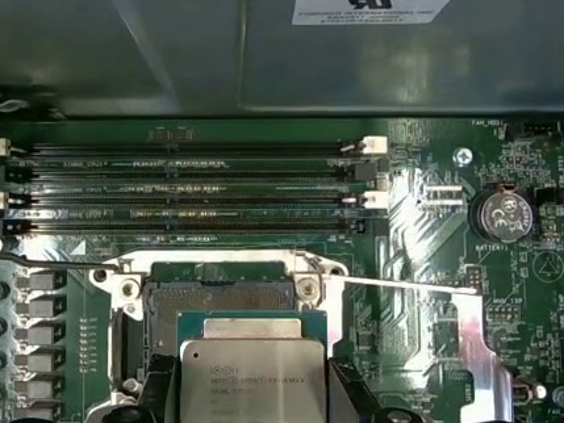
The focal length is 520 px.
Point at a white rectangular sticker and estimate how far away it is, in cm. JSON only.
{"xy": [374, 9], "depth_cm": 10.5}
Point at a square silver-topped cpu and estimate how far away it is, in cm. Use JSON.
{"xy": [254, 403], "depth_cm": 14.4}
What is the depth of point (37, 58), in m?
0.148
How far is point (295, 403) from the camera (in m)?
0.144
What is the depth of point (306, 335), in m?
0.153
